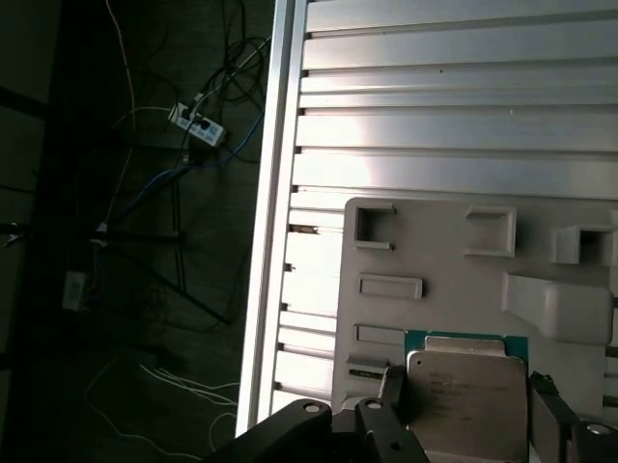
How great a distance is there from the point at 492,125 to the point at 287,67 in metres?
0.199

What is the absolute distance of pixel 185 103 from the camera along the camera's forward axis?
1272 millimetres

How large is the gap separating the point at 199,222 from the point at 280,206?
0.922 meters

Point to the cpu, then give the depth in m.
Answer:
(468, 405), 0.142 m

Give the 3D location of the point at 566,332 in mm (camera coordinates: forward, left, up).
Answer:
(183, -125, -45)

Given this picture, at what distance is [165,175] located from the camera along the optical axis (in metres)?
1.298

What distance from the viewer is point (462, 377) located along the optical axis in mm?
146

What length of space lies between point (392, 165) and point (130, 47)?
140.5 centimetres

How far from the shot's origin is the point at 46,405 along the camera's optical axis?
4.600 feet

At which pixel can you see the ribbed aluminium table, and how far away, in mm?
(454, 125), 333 mm

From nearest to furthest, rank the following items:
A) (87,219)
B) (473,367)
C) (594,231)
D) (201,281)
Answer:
(473,367) → (594,231) → (201,281) → (87,219)

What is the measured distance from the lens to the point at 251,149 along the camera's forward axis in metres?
1.197

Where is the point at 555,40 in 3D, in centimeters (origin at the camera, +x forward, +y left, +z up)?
(31.2, -20.5, 16.3)

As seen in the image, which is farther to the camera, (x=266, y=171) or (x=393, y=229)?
(x=266, y=171)

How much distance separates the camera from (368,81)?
359 mm

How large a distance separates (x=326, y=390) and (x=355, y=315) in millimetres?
76

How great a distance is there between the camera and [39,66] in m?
1.364

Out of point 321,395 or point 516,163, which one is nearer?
point 516,163

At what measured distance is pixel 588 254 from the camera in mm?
285
